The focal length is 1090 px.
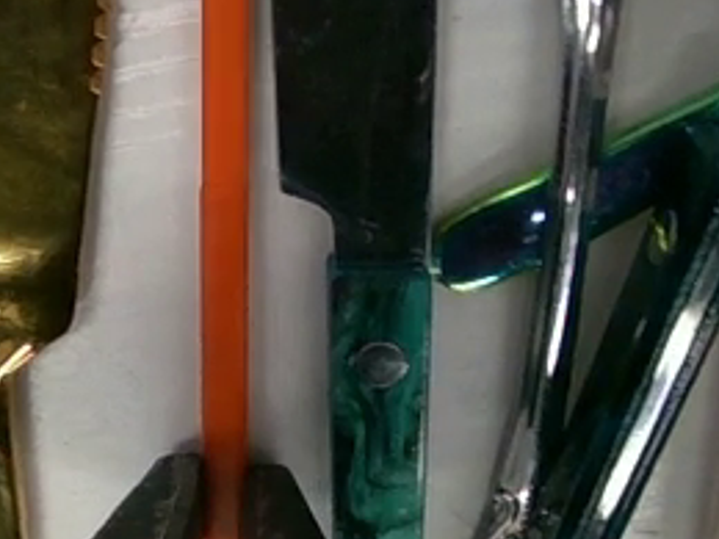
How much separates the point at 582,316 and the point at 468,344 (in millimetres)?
14

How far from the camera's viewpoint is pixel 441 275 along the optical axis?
13.0 centimetres

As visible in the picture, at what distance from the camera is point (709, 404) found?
5.64 inches

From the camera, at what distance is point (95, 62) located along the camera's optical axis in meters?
0.116

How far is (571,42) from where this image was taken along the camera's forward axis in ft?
0.390

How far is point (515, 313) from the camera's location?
0.135m

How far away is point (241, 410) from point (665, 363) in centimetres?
5.2

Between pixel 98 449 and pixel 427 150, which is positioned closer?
pixel 427 150

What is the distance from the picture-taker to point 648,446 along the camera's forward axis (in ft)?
0.442

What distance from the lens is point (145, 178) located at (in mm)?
125

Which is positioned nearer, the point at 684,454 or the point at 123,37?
the point at 123,37

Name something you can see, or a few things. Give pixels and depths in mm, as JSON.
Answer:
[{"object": "orange stick", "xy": [225, 95], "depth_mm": 120}]

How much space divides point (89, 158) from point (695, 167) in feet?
0.218

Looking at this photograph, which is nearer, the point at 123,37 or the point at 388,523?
the point at 123,37

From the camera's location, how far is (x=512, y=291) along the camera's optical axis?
0.439ft

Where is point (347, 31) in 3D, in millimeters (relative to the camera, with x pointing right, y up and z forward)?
(-2, 25, 116)

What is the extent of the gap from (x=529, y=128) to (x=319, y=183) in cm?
2.4

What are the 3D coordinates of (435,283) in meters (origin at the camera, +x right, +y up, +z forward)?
(0.009, -0.002, 0.133)
